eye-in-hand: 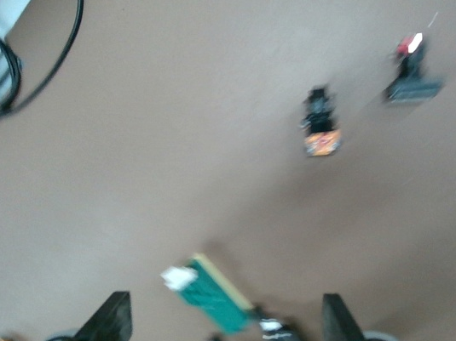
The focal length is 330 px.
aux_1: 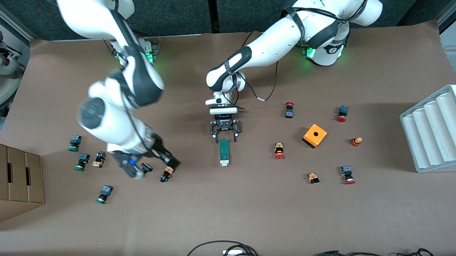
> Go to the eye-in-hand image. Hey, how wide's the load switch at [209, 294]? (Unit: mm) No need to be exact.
Close to 57 millimetres.
